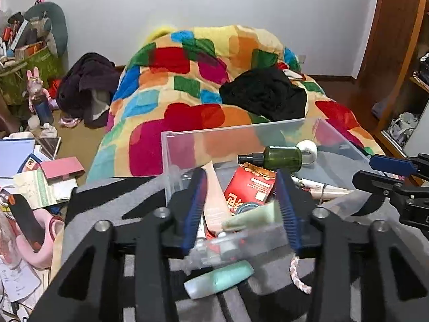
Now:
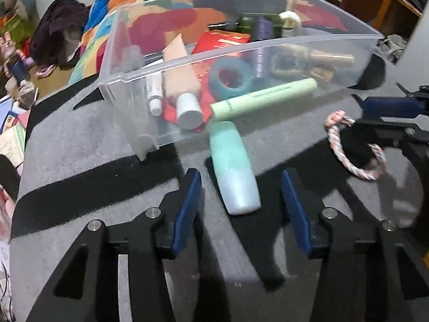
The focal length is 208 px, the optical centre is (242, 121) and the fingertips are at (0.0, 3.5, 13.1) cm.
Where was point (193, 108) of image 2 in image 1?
[233, 250]
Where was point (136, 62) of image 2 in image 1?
[177, 181]
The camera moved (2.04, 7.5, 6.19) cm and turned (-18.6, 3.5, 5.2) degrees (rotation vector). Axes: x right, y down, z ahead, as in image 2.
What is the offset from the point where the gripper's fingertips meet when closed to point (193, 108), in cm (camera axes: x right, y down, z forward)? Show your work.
Same point in image 1: (233, 250)
Lens distortion: too large to triangulate
Depth ≈ 13.5 cm
Right of the camera = (x - centre x) × depth / focal length = (193 - 242) × 13.5 / 208 = -3.2 cm
Down from the camera = (y - centre y) × depth / focal length = (108 - 121) × 13.5 / 208 = -0.8 cm
From the fingertips = (right, down, depth) - fingertips = (-3.2, -0.8, 13.5) - (0.0, 3.5, 13.1) = (-3.2, -4.3, 0.4) cm
Between the fingers? no
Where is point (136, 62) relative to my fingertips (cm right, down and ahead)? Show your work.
Same point in image 1: (177, 181)
Lens distortion: too large to triangulate
Depth ≈ 21.6 cm
Right of the camera ≈ -12.6 cm
Down from the camera ≈ -7.0 cm
From the fingertips = (right, down, depth) - fingertips = (-12.6, -7.0, 21.6) - (0.0, 3.5, 13.1) = (-12.6, -10.5, 8.5) cm
Between the fingers? no
